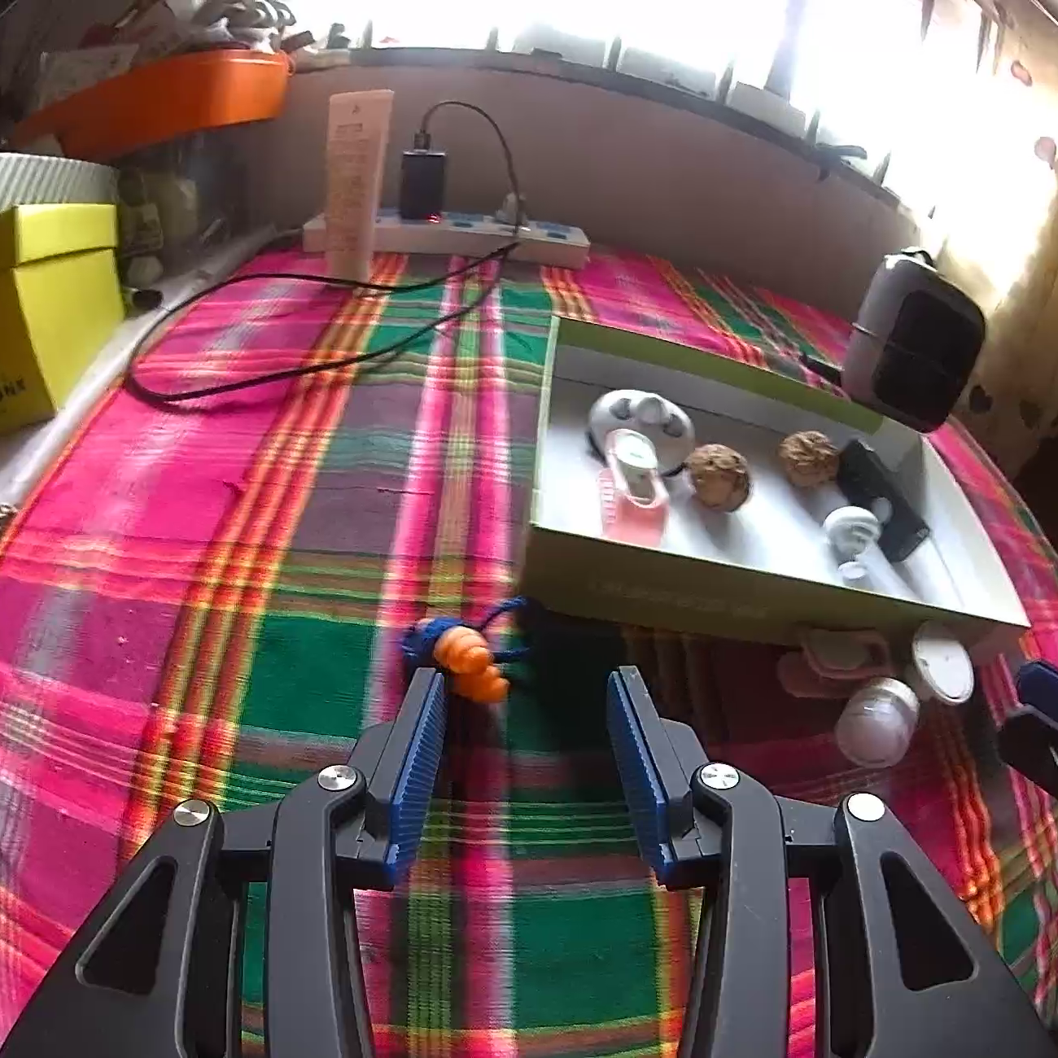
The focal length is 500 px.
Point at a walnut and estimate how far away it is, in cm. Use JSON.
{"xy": [718, 472], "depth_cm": 18.4}
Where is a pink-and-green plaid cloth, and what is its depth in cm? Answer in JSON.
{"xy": [189, 615], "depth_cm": 13.3}
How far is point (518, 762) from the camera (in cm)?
12.5
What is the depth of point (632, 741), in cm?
9.2
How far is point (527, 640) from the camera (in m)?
0.149
